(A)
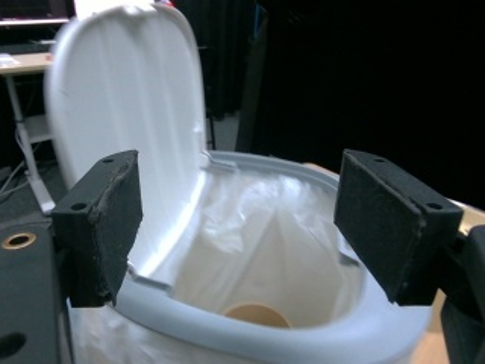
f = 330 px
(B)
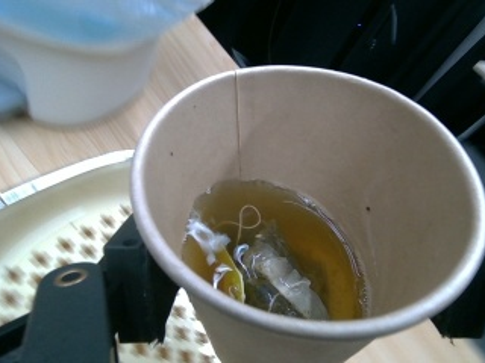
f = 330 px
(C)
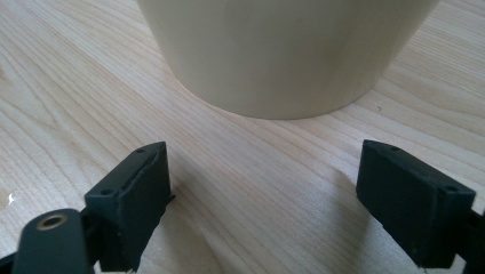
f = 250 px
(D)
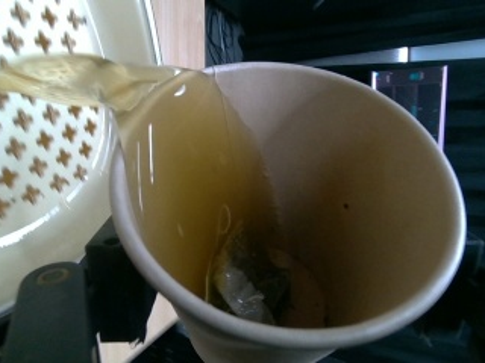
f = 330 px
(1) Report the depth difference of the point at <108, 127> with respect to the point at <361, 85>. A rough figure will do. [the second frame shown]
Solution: From the camera, the point at <108, 127> is more distant than the point at <361, 85> by 11 in.
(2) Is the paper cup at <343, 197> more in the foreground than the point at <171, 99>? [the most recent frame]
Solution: no
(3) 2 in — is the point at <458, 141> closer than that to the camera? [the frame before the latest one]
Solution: no
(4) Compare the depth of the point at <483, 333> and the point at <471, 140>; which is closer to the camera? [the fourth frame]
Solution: Of the point at <471, 140> and the point at <483, 333>, the one nearer the lens is the point at <483, 333>.
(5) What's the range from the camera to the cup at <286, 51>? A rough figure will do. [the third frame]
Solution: The distance between the lens and the cup at <286, 51> is 3 in.
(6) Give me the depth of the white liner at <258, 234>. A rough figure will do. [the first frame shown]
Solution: The z-distance from the camera to the white liner at <258, 234> is 12 in.
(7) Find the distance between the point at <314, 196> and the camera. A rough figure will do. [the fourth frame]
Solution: The camera is separated from the point at <314, 196> by 5 in.
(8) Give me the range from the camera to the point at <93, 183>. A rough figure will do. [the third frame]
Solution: The range from the camera to the point at <93, 183> is 4 in.
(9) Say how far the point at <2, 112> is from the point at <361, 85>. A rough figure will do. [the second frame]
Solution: distance from the point at <2, 112> to the point at <361, 85> is roughly 13 in
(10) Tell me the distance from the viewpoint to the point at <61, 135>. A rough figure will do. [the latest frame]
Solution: The distance from the camera to the point at <61, 135> comes out to 6 in.
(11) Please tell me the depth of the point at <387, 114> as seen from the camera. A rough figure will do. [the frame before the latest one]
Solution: The point at <387, 114> appears at a camera distance of 5 in.
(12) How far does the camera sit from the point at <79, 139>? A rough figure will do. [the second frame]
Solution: The distance from the camera to the point at <79, 139> comes out to 14 in.
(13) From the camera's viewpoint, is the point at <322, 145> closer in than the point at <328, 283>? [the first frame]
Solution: no
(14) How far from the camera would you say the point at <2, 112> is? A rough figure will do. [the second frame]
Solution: In camera coordinates, the point at <2, 112> has a depth of 12 in.
